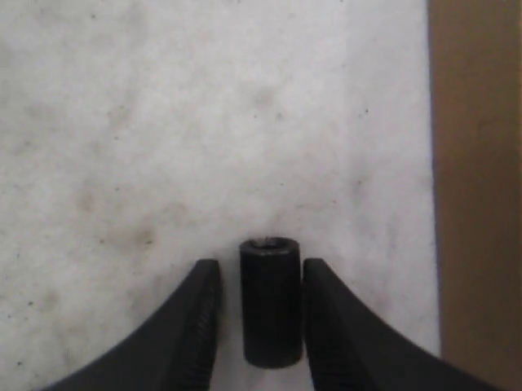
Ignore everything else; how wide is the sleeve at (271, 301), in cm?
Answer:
roughly 1.7 cm
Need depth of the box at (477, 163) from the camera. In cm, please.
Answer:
About 11.1 cm.
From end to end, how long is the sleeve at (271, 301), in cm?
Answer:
3.6 cm.
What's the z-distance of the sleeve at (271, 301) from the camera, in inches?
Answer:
Roughly 4.3 in.
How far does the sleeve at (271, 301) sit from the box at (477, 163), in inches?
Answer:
Just about 2.7 in.
